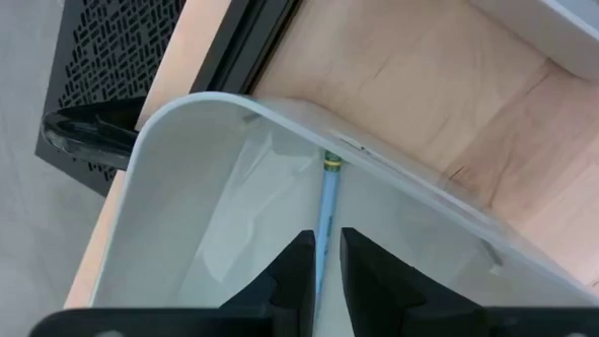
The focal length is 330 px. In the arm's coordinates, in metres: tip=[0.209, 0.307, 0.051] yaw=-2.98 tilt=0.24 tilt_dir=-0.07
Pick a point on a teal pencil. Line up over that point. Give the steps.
Teal pencil: pixel (327, 217)
Going straight down, the gripper lands at: (341, 193)
Offset right in the picture: about -0.006 m
Offset up in the picture: about -0.012 m
Picture right, in the arm's axes = (cos(yaw), sin(yaw)) = (cos(-2.98), sin(-2.98)) = (-0.987, -0.161)
Picture up, in the arm's axes = (-sin(yaw), cos(yaw)) = (0.161, -0.987)
Move = offset right * picture right + offset up * picture up = -0.006 * (-0.987, -0.161) + (-0.012) * (0.161, -0.987) = (0.004, 0.013) m
Goal = tip + move = (0.209, 0.307) + (0.004, 0.013) = (0.213, 0.320) m
Length of the move = sqrt(0.004^2 + 0.013^2) = 0.014 m
Already lined up (within 0.02 m)? 0.014 < 0.02, so yes
